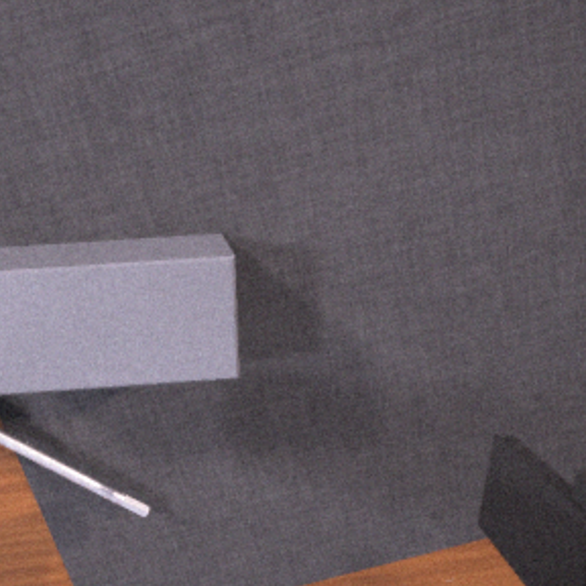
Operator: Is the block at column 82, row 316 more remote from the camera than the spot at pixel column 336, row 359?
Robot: nope
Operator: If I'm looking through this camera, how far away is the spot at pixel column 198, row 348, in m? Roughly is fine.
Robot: 0.13 m
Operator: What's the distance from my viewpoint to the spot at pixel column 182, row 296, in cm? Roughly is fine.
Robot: 13 cm
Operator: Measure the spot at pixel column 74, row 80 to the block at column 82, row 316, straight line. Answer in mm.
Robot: 71 mm
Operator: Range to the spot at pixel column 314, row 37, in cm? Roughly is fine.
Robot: 16 cm
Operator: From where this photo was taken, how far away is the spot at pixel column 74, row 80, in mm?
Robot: 144 mm
